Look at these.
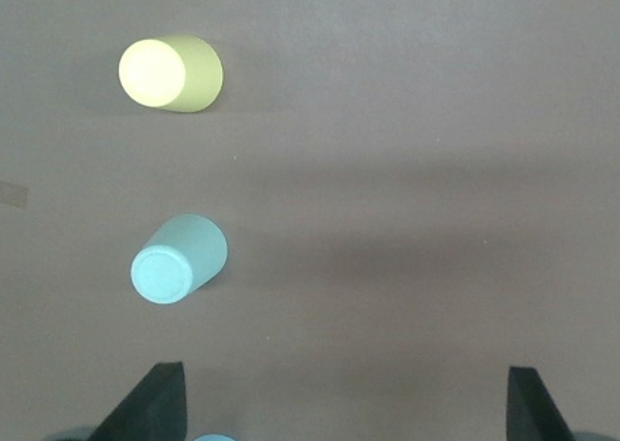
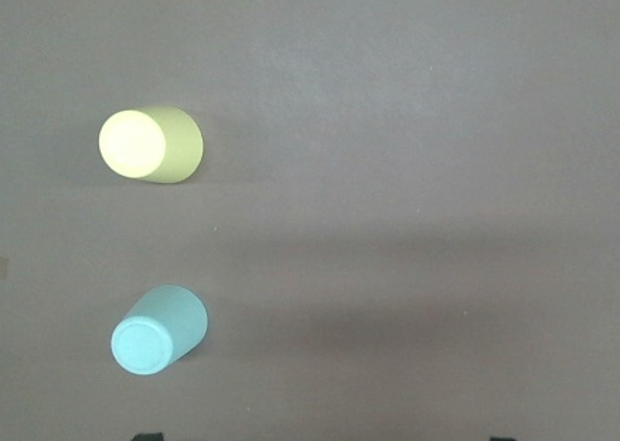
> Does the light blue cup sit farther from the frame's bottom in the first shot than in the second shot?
yes
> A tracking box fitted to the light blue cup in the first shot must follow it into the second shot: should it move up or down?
down
